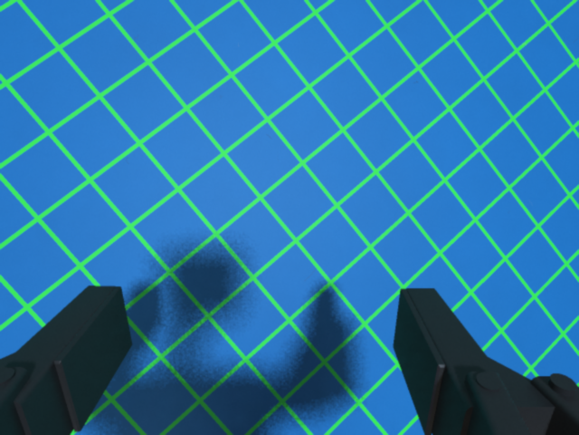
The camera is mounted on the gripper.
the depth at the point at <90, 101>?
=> About 0.195 meters.
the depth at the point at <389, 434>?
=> About 0.216 meters.
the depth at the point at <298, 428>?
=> About 0.207 meters.
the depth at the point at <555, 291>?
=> About 0.238 meters.
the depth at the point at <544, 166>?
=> About 0.240 meters.
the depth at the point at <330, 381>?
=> About 0.211 meters.
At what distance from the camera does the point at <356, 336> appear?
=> About 0.215 meters.
